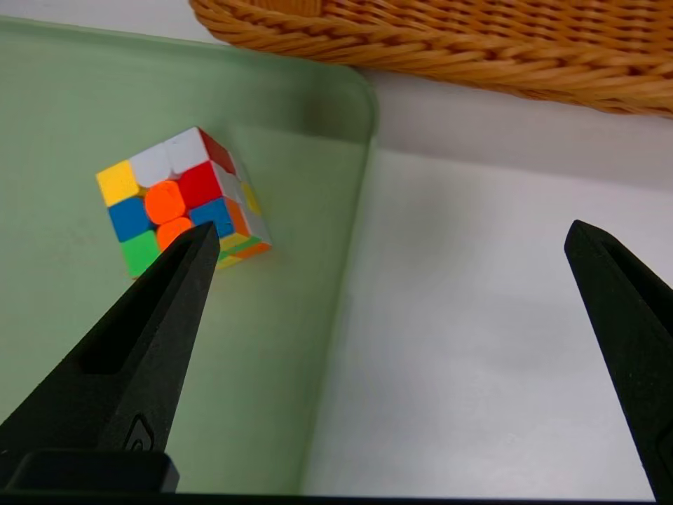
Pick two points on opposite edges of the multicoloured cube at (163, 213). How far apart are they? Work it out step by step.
True size ≈ 7.2 cm
Edge pixels: (114, 231), (249, 183)
Size in pixels = √((249 − 114)² + (231 − 183)²) = 143 px
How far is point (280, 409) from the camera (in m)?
0.25
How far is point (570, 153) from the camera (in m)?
0.25
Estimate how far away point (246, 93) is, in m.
0.27
